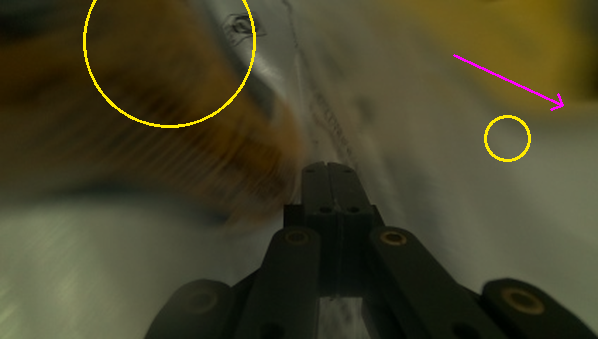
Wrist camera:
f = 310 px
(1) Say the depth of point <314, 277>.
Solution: 0.058 m
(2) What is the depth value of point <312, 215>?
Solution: 0.078 m
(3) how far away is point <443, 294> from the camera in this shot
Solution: 0.053 m
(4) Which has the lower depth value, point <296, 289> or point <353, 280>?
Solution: Point <296, 289>
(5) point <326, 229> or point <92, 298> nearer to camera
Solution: Point <326, 229>
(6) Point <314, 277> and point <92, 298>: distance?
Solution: 0.116 m
